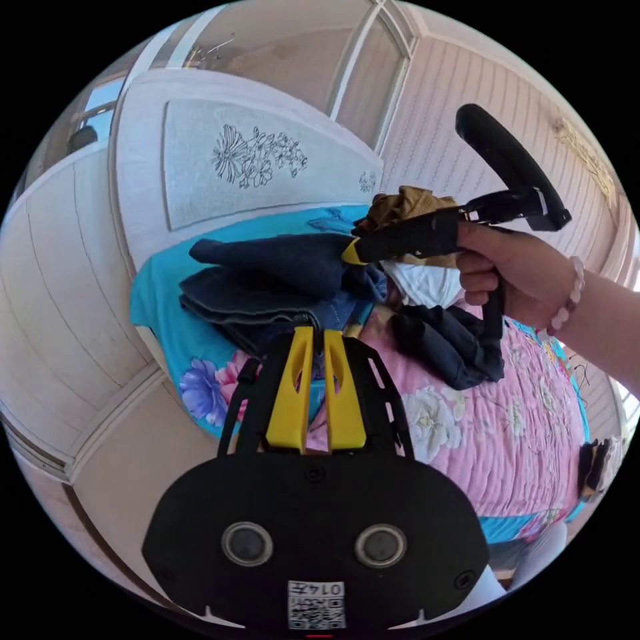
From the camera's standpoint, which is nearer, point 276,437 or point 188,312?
point 276,437

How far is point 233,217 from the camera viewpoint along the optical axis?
46.1 cm

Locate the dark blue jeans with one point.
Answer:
(267, 280)

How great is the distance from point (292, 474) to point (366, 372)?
0.056 metres

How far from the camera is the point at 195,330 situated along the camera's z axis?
25.6 cm

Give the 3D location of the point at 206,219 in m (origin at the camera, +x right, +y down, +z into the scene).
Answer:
(-0.306, -0.282, 0.391)

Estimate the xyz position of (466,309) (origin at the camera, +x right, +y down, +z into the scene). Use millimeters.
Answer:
(409, -50, 445)

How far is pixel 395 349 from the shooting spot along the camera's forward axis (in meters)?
0.298

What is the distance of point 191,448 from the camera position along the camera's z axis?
0.517 metres

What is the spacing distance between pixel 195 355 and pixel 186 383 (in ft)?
0.147

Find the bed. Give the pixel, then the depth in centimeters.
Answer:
[160,320], 25.0 centimeters

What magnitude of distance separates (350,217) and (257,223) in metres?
0.559

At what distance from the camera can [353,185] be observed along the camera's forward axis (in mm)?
957

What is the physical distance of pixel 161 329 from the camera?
247mm

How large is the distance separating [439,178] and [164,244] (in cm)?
194.7

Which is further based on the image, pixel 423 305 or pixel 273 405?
pixel 423 305

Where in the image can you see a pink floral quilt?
(506, 433)

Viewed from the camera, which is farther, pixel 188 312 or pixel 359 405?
pixel 188 312

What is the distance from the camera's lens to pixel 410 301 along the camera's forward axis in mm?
367

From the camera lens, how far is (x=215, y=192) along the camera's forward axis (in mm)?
362
